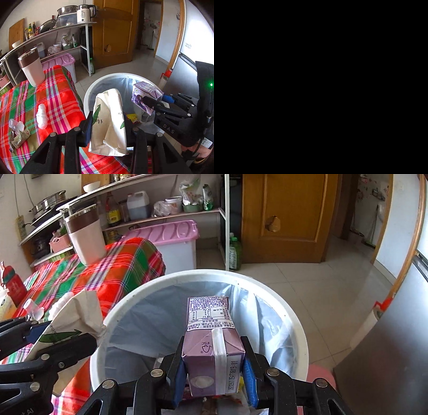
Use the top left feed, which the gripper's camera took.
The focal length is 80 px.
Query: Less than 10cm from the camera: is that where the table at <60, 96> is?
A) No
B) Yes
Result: A
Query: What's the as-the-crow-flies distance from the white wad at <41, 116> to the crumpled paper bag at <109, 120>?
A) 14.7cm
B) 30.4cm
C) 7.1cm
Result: A
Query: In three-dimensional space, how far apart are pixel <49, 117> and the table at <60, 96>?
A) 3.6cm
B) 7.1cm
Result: B
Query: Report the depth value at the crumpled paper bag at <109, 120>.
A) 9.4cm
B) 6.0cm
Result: A
